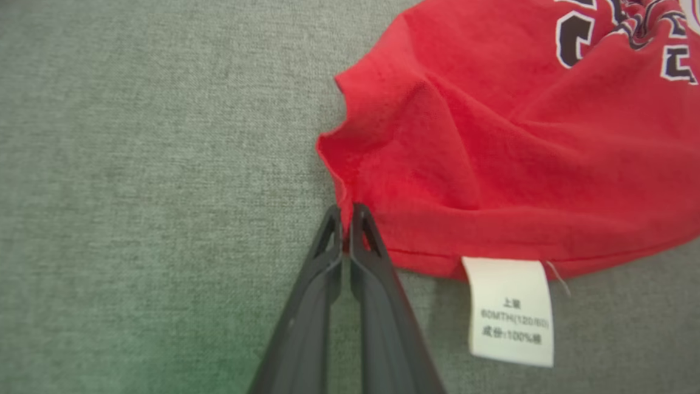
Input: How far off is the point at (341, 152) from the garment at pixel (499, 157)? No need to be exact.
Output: 62mm
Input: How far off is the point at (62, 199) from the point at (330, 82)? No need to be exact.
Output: 100mm
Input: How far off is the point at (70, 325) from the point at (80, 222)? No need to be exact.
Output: 29mm
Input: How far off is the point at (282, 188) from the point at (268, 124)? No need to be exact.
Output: 26mm
